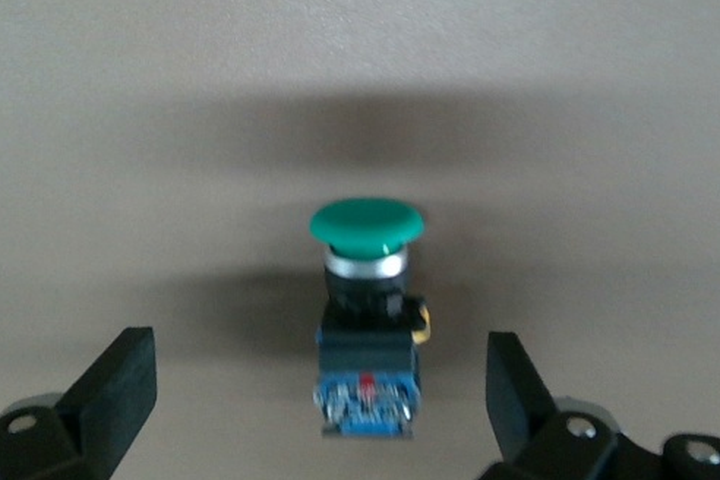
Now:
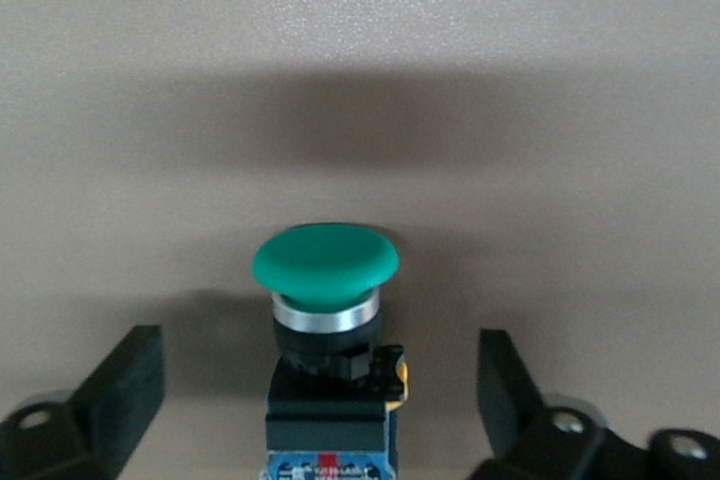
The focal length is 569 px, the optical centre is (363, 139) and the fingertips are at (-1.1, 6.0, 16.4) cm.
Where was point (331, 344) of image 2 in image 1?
[371, 288]
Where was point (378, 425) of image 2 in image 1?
[407, 351]
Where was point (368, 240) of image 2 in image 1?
[399, 208]
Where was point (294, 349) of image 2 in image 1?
[342, 290]
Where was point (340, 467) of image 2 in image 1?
[376, 385]
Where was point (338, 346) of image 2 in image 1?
[377, 289]
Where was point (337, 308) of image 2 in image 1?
[376, 256]
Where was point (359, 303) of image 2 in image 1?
[393, 254]
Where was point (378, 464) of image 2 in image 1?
[405, 383]
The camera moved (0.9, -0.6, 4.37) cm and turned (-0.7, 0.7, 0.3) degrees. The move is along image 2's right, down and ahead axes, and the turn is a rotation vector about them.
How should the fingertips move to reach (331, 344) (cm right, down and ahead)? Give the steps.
In image 1: (371, 288)
Lens distortion: small
Corrected for the turn = (371, 288) rotated by (0.7, -0.7, -0.3) degrees = (365, 281)
Shift in y = 281 - 344 = -63 px
Pixels from centre = 281 - 139 = 142 px
Depth = (focal length * move down - pixels from centre * move ahead) / shift = (569 * (-0.6) - 142 * 4.37) / (-63) = (-341.4 - 620.54) / (-63) = -961.94 / (-63) = 15.3 cm
Right of the camera = (x - centre x) * depth / focal length = (331 - 363) * 15.3 / 569 = -0.9 cm
Down from the camera = (y - centre y) * depth / focal length = (344 - 139) * 15.3 / 569 = 5.5 cm
From the fingertips = (right, down, depth) - fingertips = (-0.9, 5.5, 15.3) - (-1.1, 6.0, 16.4) = (0.2, -0.5, -1.1) cm
Would the fingertips close on that exact spot? yes
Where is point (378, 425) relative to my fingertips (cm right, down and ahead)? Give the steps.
In image 1: (407, 351)
Lens distortion: small
Corrected for the turn = (407, 351) rotated by (0.7, -0.7, -0.3) degrees = (401, 343)
Shift in y = 343 - 425 = -82 px
Pixels from centre = 343 - 139 = 204 px
Depth = (focal length * move down - pixels from centre * move ahead) / shift = (569 * (-0.6) - 204 * 4.37) / (-82) = (-341.4 - 891.48) / (-82) = -1232.88 / (-82) = 15.0 cm
Right of the camera = (x - centre x) * depth / focal length = (378 - 363) * 15.0 / 569 = 0.4 cm
Down from the camera = (y - centre y) * depth / focal length = (425 - 139) * 15.0 / 569 = 7.5 cm
From the fingertips = (right, down, depth) - fingertips = (0.4, 7.5, 15.0) - (-1.1, 6.0, 16.4) = (1.5, 1.5, -1.4) cm
Would the fingertips close on that exact spot? maybe
